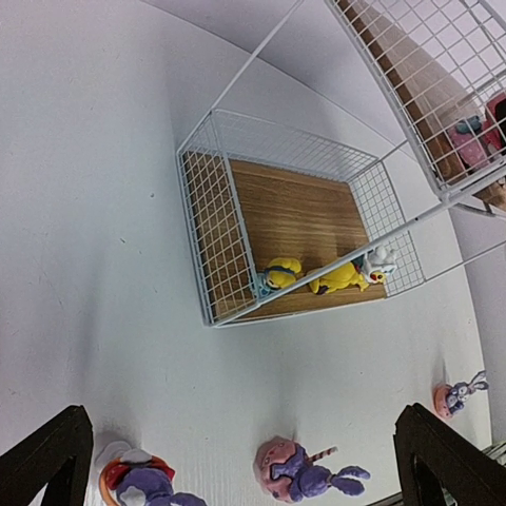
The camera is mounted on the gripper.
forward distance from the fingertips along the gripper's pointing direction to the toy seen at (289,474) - 10.3 centimeters.
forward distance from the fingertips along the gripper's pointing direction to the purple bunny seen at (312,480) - 9.3 centimeters.
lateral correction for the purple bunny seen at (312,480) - Right.
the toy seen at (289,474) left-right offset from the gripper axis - Right 4.0 centimeters.
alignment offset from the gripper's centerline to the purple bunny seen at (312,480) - Right 6.0 centimeters, down 21.4 centimeters.
